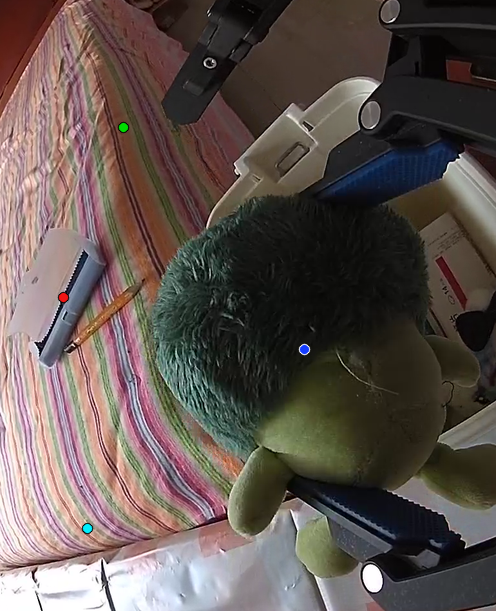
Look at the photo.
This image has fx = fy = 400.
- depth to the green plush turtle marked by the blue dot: 9.4 cm
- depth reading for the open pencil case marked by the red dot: 41.5 cm
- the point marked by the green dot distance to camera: 49.6 cm
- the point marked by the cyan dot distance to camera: 37.6 cm
